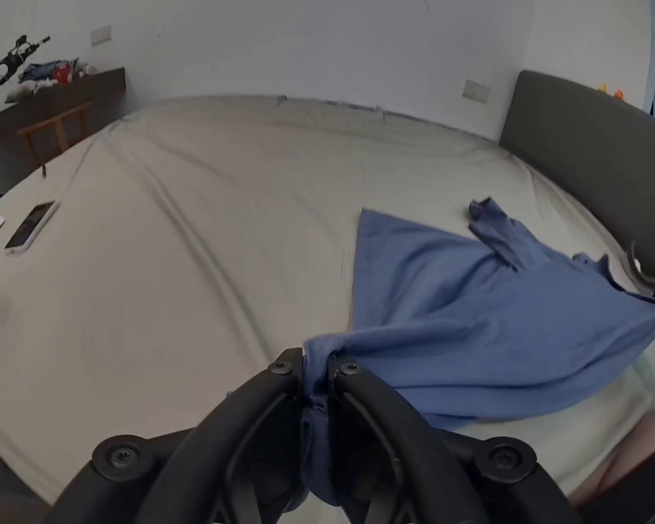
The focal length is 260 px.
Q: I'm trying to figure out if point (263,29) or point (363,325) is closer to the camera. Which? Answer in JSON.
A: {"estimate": "point (363,325)"}
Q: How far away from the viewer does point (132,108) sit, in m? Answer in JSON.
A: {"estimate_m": 1.050}
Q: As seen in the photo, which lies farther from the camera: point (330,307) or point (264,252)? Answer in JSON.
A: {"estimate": "point (264,252)"}
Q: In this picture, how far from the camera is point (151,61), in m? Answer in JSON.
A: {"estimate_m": 0.886}
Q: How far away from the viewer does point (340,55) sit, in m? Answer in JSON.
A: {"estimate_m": 0.980}
